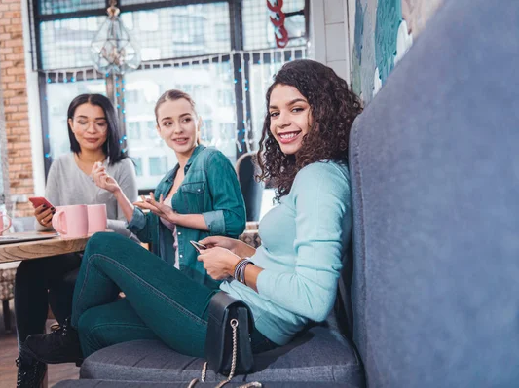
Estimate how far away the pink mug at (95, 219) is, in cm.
175.6
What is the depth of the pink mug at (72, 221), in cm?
165.5
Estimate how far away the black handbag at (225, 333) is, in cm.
94.6
